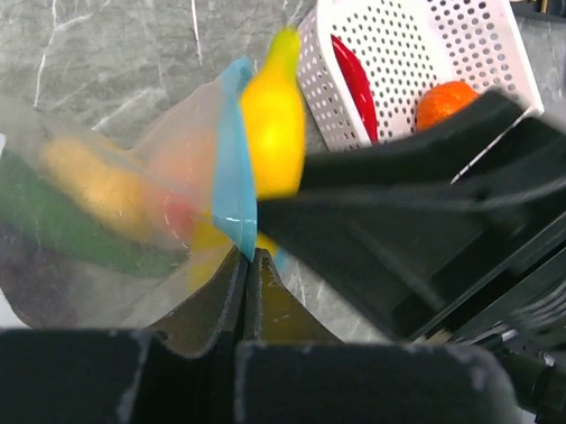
Q1. Point (441, 135) is how far from the camera? A rough figure will do.
A1. 8 in

Q2. Point (261, 148) is how far from the camera? A rough figure will do.
A2. 6 in

Q3. Point (45, 129) is how far from the camera? A rough figure will do.
A3. 12 in

Q4. Point (481, 191) is how far from the camera? A rough figure will do.
A4. 6 in

Q5. Point (432, 148) is how far from the camera? A rough figure will do.
A5. 8 in

Q6. Point (82, 132) is how far from the camera? A rough figure will do.
A6. 13 in

Q7. What's the depth to point (389, 306)? A rough figure will do.
A7. 7 in

Q8. what's the real distance point (82, 132) to point (389, 306)
A rough figure will do.
A8. 10 in

